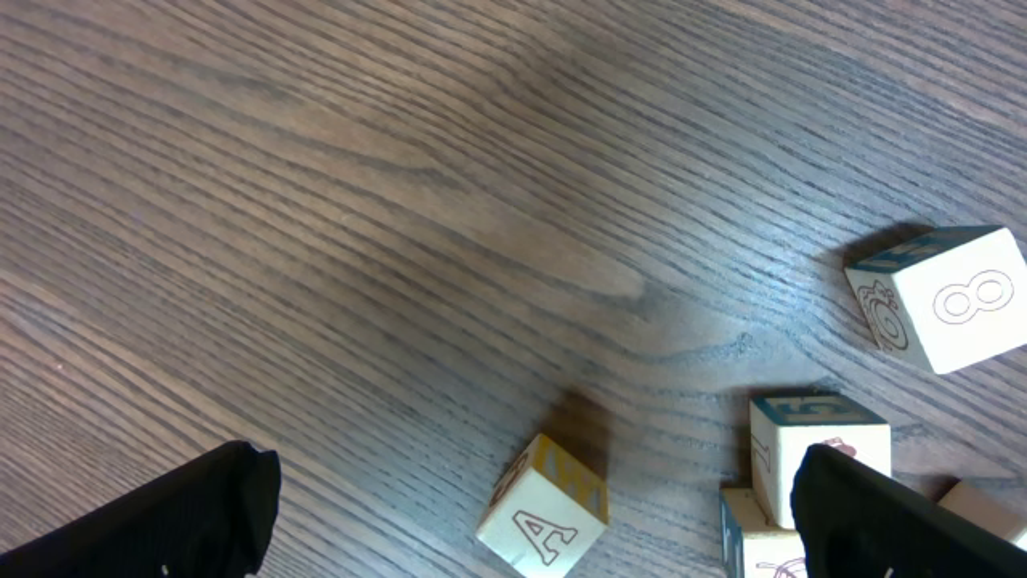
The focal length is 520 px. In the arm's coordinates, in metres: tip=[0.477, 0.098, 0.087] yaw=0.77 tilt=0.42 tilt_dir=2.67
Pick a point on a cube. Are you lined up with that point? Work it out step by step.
Cube: pixel (942, 302)
Spot straight below the gripper: (550, 369)
Error right in the image ≈ 0.106 m
Error up in the image ≈ 0.029 m
Image right, in the arm's axes = (cos(yaw), sin(yaw)) = (cos(0.77), sin(0.77)) = (0.718, 0.696)
Image up, in the arm's axes = (-sin(yaw), cos(yaw)) = (-0.696, 0.718)
Move = error right · image right + error up · image up = 0.106 · (0.718, 0.696) + 0.029 · (-0.696, 0.718) = (0.056, 0.095) m
New position = tip + move = (0.477, 0.098) + (0.056, 0.095) = (0.533, 0.193) m
Distance to move = √(0.056² + 0.095²) = 0.110 m
Lined up (within 0.02 m)? 0.110 ≥ 0.02, so no
